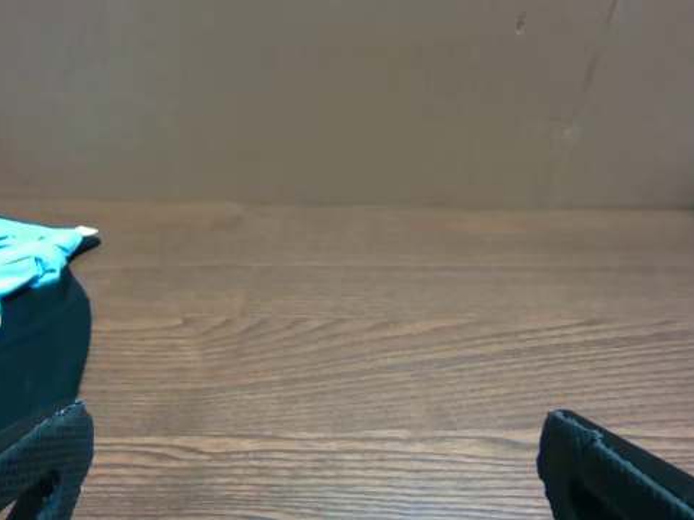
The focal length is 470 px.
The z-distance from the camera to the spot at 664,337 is 42 cm.
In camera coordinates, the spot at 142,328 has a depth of 37 cm.
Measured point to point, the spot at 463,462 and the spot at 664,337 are 25 cm apart.
